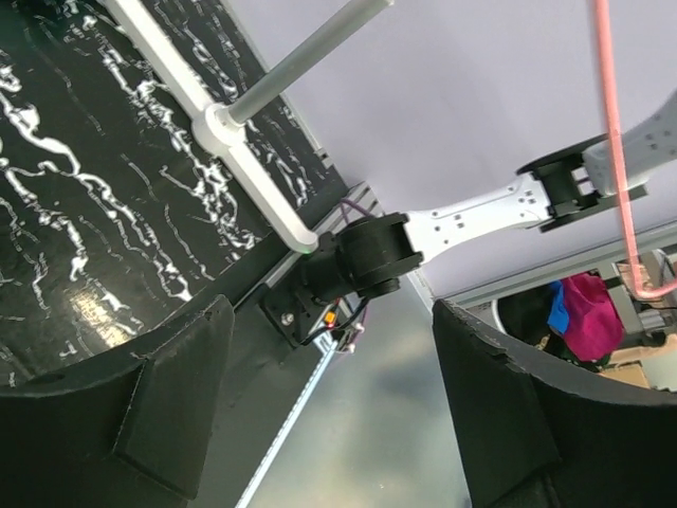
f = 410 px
[request] In this photo, does point (x=16, y=445) lie less than 0.9 in from the point the shot was taken from?
[reply] no
[request] In this photo, does point (x=426, y=200) lie less than 20 in from the point the shot was taken from?
[reply] no
[request] In this photo, does point (x=242, y=28) lie less than 42 in from the point the shot was taken from?
[reply] yes
